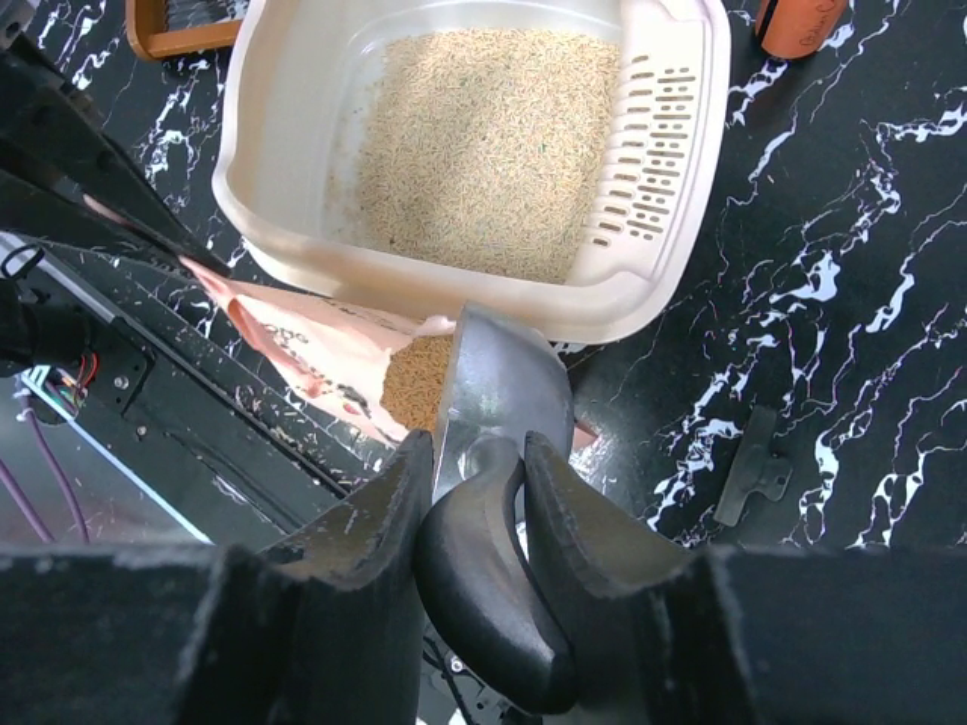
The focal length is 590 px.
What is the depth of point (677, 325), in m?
0.49
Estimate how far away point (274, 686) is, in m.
0.04
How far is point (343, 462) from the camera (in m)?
0.57
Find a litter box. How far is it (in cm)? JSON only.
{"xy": [307, 59], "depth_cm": 51.1}
